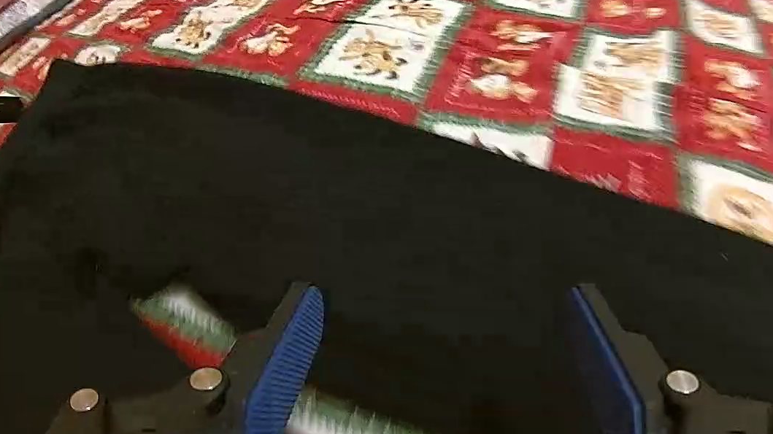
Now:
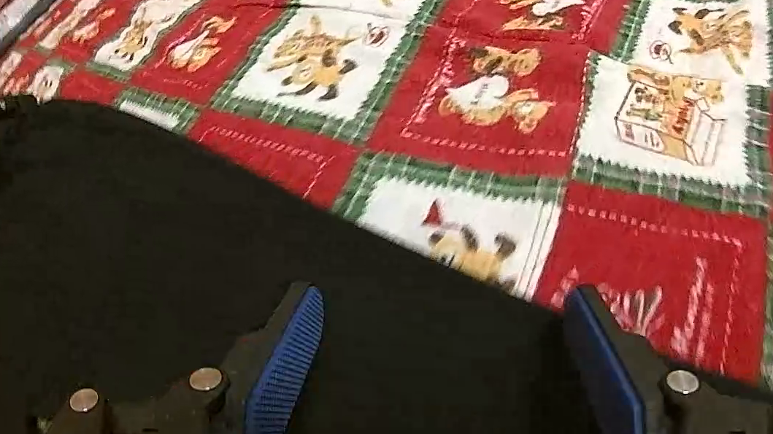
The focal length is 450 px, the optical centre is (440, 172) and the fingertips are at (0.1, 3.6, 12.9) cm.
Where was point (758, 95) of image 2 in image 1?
[664, 87]
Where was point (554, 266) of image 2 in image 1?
[550, 165]
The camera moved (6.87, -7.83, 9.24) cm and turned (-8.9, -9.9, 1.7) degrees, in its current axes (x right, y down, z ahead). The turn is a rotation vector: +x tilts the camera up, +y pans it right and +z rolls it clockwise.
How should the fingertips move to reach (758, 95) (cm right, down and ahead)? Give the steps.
In image 1: (664, 87)
Lens distortion: noticeable, but triangulation still works here
With the camera's turn undone = (664, 87) rotated by (8.9, 9.9, -1.7) degrees = (781, -12)
Parallax in y = -12 - 95 = -107 px
Pixels from centre = -12 - 172 = -184 px
Depth = (focal length × move down - pixels from centre × move ahead) / parallax = (450 × (-7.83) - (-184) × 9.24) / (-107) = (-3523.5 - (-1700.16)) / (-107) = -1823.34 / (-107) = 17.0 cm
Right of the camera ≈ 14.9 cm
Down from the camera ≈ -3.6 cm
From the fingertips = (right, down, depth) - fingertips = (14.9, -3.6, 17.0) - (0.1, 3.6, 12.9) = (14.8, -7.2, 4.1) cm
Would closing now pinch that exact spot? no
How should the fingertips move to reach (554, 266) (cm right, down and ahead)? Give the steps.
In image 1: (550, 165)
Lens distortion: small
With the camera's turn undone = (550, 165) rotated by (8.9, 9.9, -1.7) degrees = (638, 87)
Parallax in y = 87 - 266 = -179 px
Pixels from centre = 87 - 172 = -85 px
Depth = (focal length × move down - pixels from centre × move ahead) / parallax = (450 × (-7.83) - (-85) × 9.24) / (-179) = (-3523.5 - (-785.4)) / (-179) = -2738.1 / (-179) = 15.3 cm
Right of the camera ≈ 4.0 cm
Down from the camera ≈ 3.3 cm
From the fingertips = (right, down, depth) - fingertips = (4.0, 3.3, 15.3) - (0.1, 3.6, 12.9) = (3.9, -0.3, 2.4) cm
Would closing now pinch that exact spot? no
